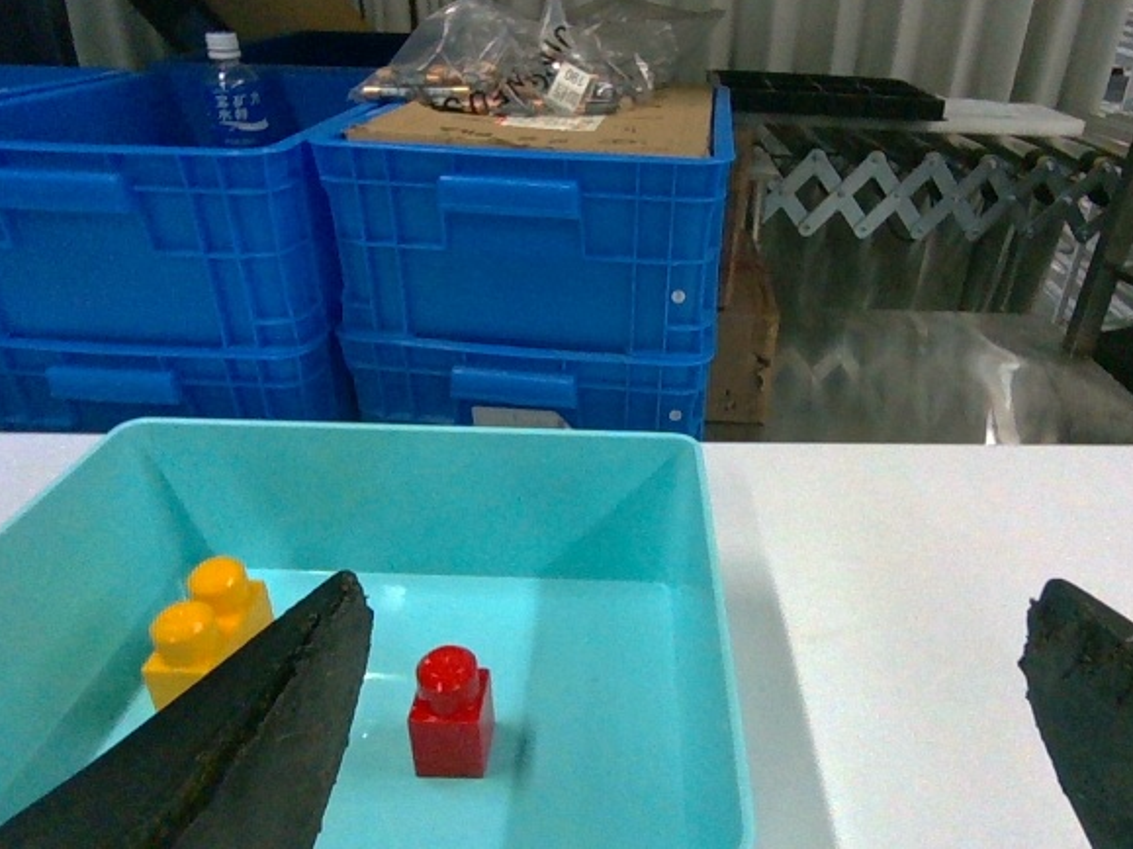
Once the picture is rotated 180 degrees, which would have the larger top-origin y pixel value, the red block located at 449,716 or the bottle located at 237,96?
The bottle.
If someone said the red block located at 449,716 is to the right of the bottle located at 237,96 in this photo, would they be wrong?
No.
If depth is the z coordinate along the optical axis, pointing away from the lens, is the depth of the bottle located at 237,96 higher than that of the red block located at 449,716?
Yes.
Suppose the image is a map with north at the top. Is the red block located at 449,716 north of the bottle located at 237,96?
No.
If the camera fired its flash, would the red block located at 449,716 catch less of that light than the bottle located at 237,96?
No.
